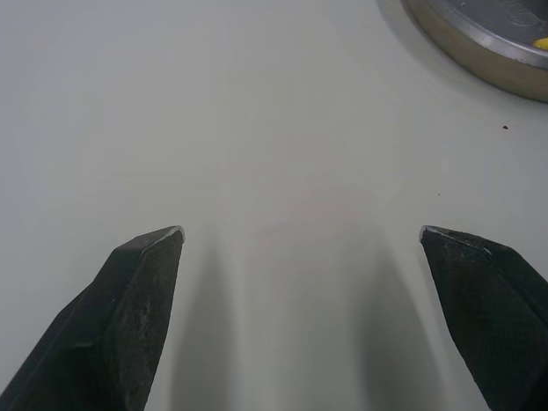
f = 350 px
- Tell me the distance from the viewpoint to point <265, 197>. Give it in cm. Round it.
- Estimated at 14 centimeters.
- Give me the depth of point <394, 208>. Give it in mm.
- The camera is 129 millimeters from point <394, 208>.
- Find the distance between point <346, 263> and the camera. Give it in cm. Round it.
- 12 centimeters, roughly.
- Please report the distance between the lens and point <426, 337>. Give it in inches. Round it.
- Roughly 4 inches from the viewpoint.
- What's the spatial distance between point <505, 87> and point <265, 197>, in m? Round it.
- approx 0.12 meters
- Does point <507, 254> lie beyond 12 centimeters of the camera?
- No.
